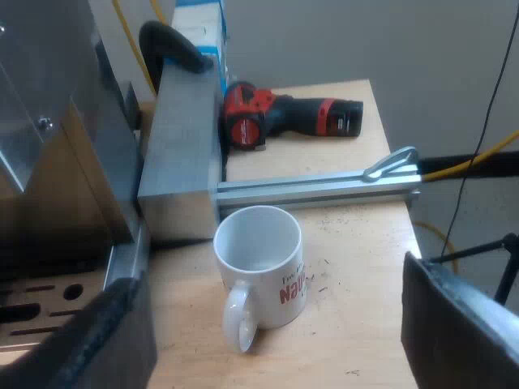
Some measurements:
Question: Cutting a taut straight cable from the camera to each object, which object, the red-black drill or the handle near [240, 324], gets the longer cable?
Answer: the red-black drill

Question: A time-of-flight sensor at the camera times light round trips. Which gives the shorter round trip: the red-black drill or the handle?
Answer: the handle

